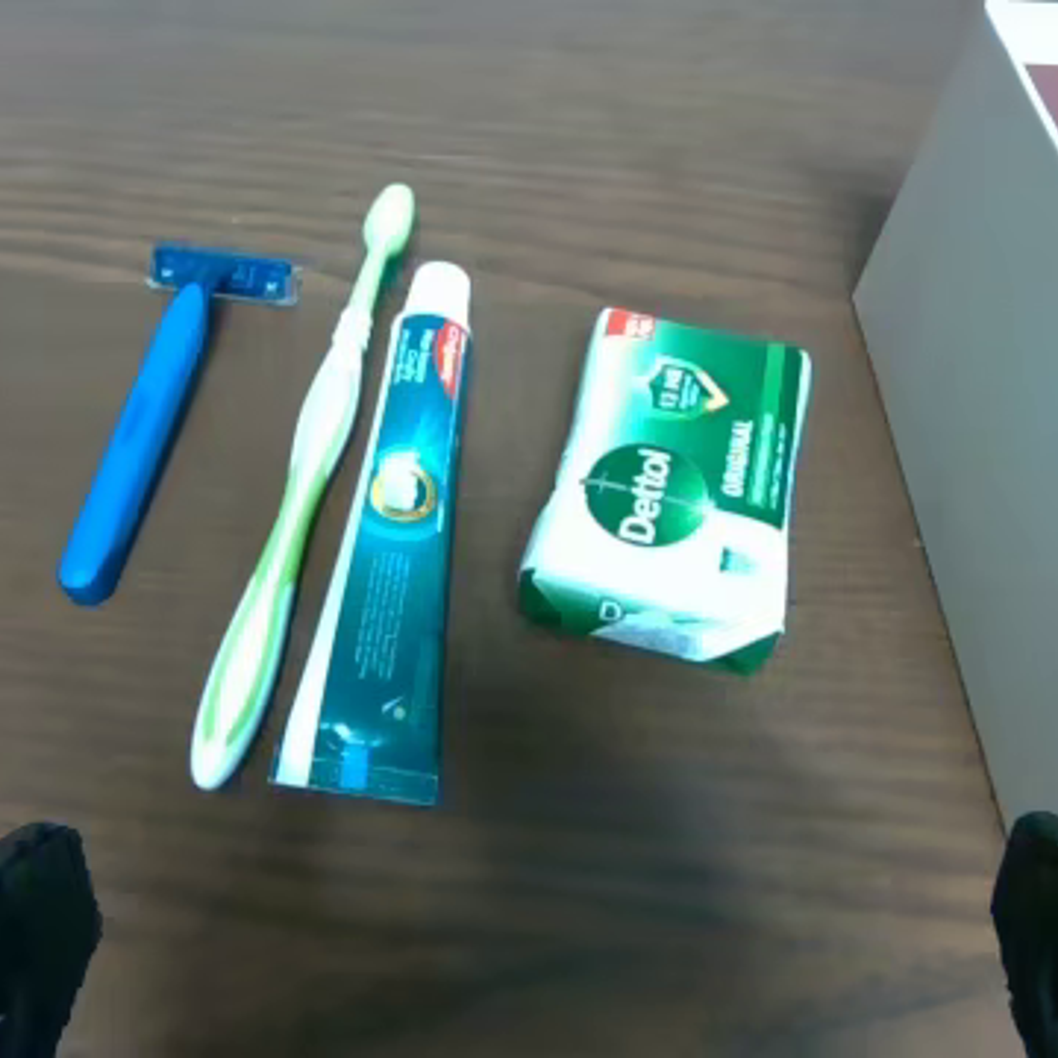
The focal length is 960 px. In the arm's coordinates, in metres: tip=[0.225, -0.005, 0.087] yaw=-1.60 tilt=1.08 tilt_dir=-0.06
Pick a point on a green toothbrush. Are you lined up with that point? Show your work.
Green toothbrush: at (242, 674)
Going straight down, the gripper lands at: (476, 1025)
Error right in the image ≈ -0.053 m
Error up in the image ≈ 0.065 m
Image right, in the arm's axes = (cos(yaw), sin(yaw)) = (cos(-1.60), sin(-1.60)) = (-0.029, -1.000)
Image up, in the arm's axes = (-sin(yaw), cos(yaw)) = (1.000, -0.029)
Move = error right × image right + error up × image up = -0.053 × (-0.029, -1.000) + 0.065 × (1.000, -0.029) = (0.067, 0.051) m
Goal = tip + move = (0.225, -0.005) + (0.067, 0.051) = (0.292, 0.046) m
Distance to move = √(0.067² + 0.051²) = 0.084 m
Lined up (within 0.02 m)? 0.084 ≥ 0.02, so no
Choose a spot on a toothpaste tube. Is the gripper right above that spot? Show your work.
Toothpaste tube: at (360, 747)
Going straight down, the gripper lands at: (476, 1025)
Error right in the image ≈ -0.025 m
Error up in the image ≈ 0.049 m
Image right, in the arm's axes = (cos(yaw), sin(yaw)) = (cos(-1.60), sin(-1.60)) = (-0.029, -1.000)
Image up, in the arm's axes = (-sin(yaw), cos(yaw)) = (1.000, -0.029)
Move = error right × image right + error up × image up = -0.025 × (-0.029, -1.000) + 0.049 × (1.000, -0.029) = (0.050, 0.024) m
Goal = tip + move = (0.225, -0.005) + (0.050, 0.024) = (0.275, 0.019) m
Distance to move = √(0.050² + 0.024²) = 0.055 m
Lined up (within 0.02 m)? 0.055 ≥ 0.02, so no
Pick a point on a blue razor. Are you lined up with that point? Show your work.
Blue razor: at (204, 274)
Going straight down, the gripper lands at: (476, 1025)
Error right in the image ≈ -0.086 m
Error up in the image ≈ 0.190 m
Image right, in the arm's axes = (cos(yaw), sin(yaw)) = (cos(-1.60), sin(-1.60)) = (-0.029, -1.000)
Image up, in the arm's axes = (-sin(yaw), cos(yaw)) = (1.000, -0.029)
Move = error right × image right + error up × image up = -0.086 × (-0.029, -1.000) + 0.190 × (1.000, -0.029) = (0.192, 0.080) m
Goal = tip + move = (0.225, -0.005) + (0.192, 0.080) = (0.417, 0.075) m
Distance to move = √(0.192² + 0.080²) = 0.208 m
Lined up (within 0.02 m)? 0.208 ≥ 0.02, so no
